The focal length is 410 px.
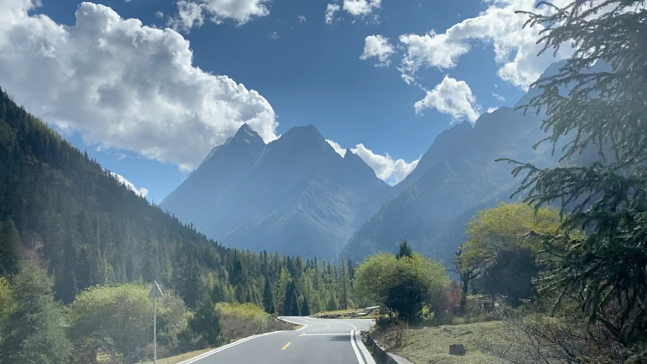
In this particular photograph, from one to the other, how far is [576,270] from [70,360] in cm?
2678

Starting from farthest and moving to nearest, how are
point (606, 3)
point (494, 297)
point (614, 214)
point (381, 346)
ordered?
point (494, 297)
point (381, 346)
point (606, 3)
point (614, 214)

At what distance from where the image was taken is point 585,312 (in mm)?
5586

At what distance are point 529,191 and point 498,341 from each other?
21.0 feet

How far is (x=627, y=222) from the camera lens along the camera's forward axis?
15.3 ft

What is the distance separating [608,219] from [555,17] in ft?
9.80

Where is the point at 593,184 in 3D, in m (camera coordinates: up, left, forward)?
(-0.03, -3.28, 5.02)

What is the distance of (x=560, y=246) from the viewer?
5.67m

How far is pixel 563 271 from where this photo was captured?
547 centimetres

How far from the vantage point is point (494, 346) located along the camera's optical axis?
30.1 feet

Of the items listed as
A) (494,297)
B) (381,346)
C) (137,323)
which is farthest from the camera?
(494,297)

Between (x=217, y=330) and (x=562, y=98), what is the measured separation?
22694mm

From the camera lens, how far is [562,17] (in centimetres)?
577

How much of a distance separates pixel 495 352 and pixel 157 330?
83.3 ft

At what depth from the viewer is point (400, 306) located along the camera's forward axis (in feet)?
91.2

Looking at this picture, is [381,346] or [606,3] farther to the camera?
[381,346]

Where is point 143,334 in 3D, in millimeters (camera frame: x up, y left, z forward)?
(-8774, 10341, 23688)

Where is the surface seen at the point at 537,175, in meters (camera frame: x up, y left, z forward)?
(0.10, -2.98, 5.73)

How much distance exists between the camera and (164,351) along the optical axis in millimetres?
24688

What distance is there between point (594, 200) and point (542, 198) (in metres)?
1.02

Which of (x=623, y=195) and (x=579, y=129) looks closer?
(x=623, y=195)

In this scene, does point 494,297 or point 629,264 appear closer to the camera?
point 629,264

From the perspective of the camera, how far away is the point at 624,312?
5.02 meters
